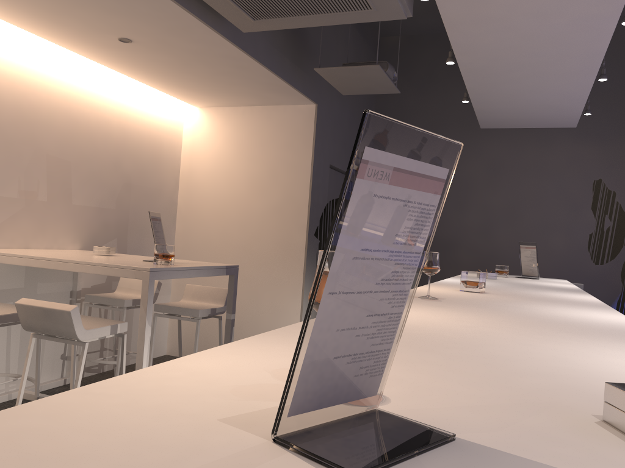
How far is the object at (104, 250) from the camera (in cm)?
394.4
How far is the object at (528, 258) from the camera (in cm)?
494.7
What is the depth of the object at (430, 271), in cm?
226.9
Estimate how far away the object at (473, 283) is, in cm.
281.8
